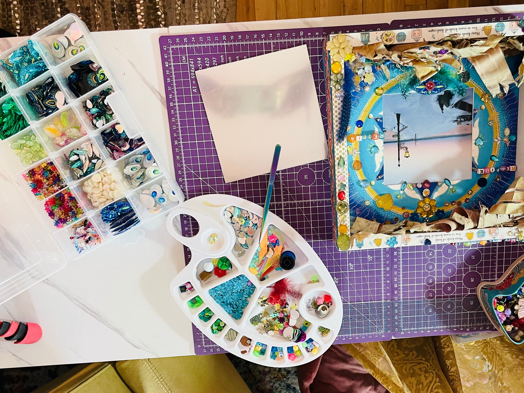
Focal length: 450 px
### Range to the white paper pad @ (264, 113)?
0.463 m.

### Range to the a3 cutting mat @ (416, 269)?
0.499 m.

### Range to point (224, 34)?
0.453 m.

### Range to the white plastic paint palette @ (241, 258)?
0.453 m.

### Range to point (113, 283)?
0.486 m.

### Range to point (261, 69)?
0.459 m.

